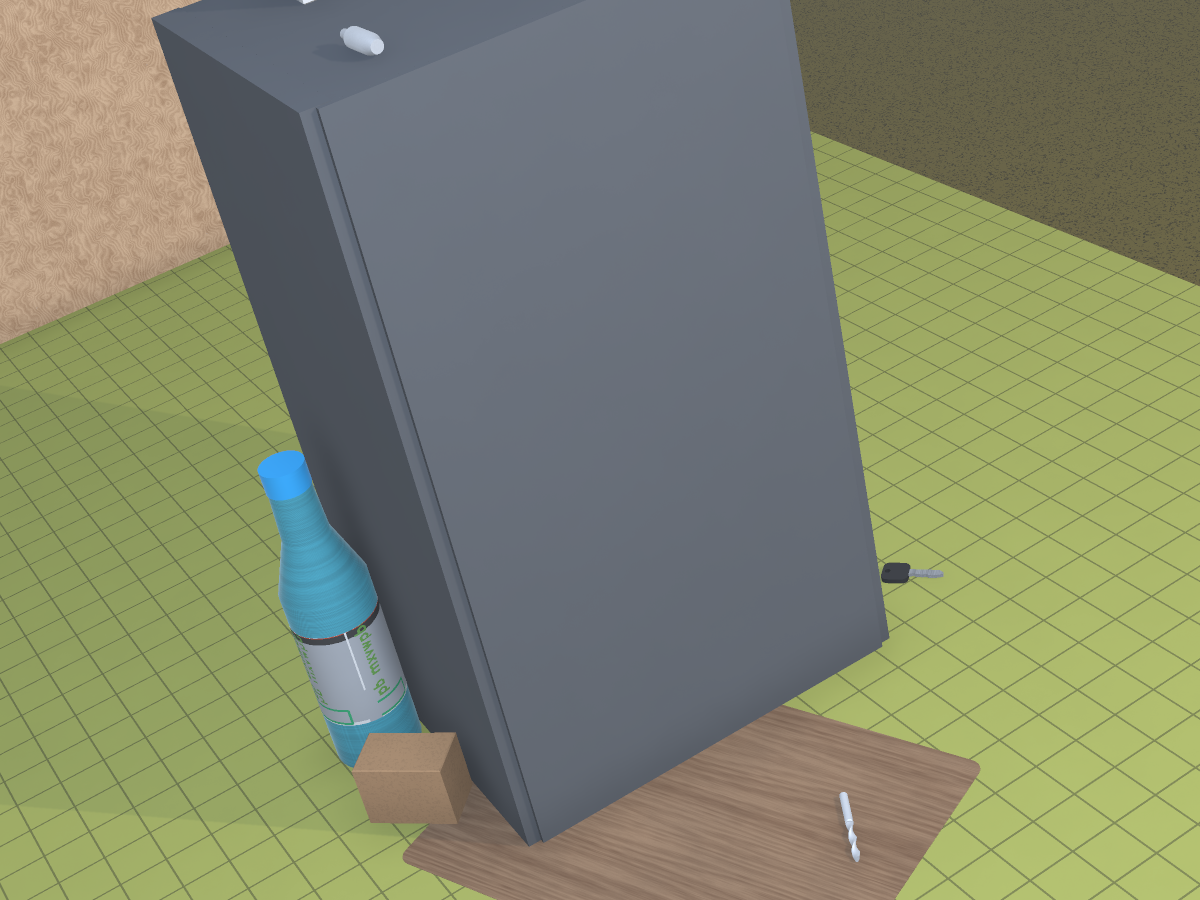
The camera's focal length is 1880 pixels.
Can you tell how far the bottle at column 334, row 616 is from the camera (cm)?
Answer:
119.7 centimetres.
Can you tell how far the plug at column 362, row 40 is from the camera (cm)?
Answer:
94.8 centimetres.
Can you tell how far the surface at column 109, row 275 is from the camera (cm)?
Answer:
197.8 centimetres.
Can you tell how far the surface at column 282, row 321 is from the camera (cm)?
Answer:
113.1 centimetres.
